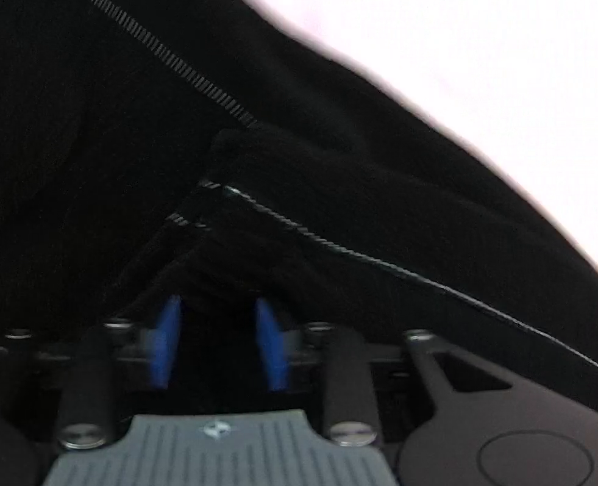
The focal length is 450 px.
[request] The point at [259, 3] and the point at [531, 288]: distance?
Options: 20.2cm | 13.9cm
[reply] 20.2cm
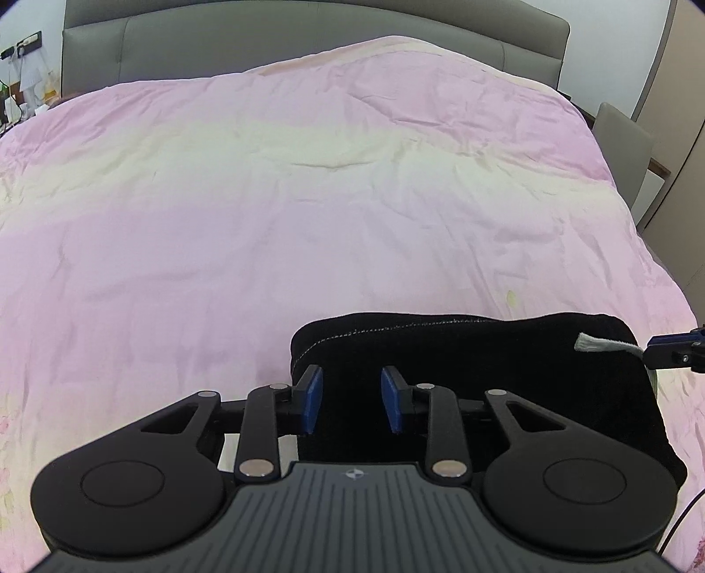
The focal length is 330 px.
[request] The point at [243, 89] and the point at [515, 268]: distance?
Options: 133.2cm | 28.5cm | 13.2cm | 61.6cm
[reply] 61.6cm
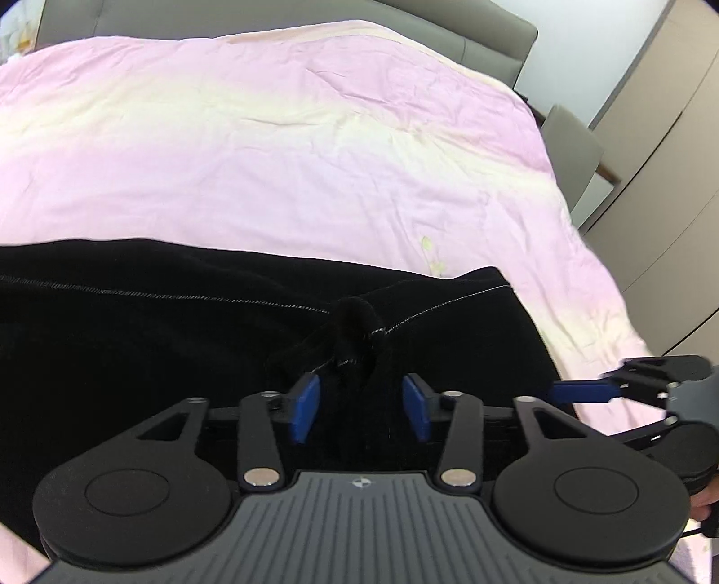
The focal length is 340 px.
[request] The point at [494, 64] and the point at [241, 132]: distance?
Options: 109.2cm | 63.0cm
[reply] 109.2cm
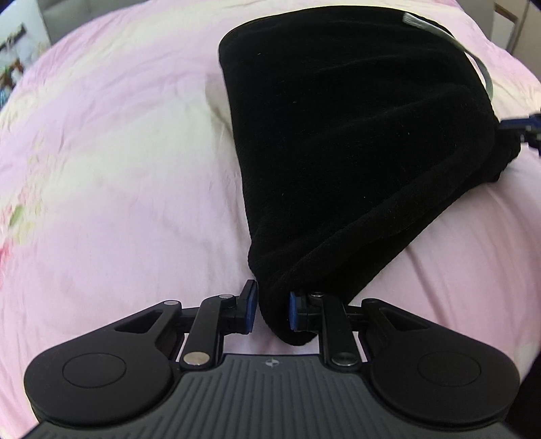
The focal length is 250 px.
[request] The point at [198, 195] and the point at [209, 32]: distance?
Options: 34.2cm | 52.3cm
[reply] 34.2cm
